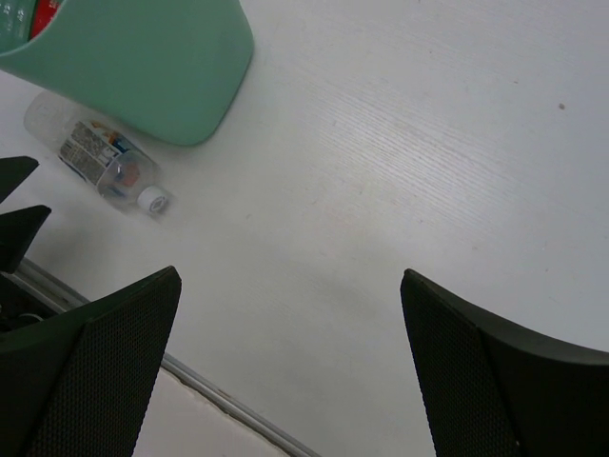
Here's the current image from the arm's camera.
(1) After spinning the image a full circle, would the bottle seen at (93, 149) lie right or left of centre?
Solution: Left.
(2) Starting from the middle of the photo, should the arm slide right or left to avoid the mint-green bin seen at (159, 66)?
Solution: Right.
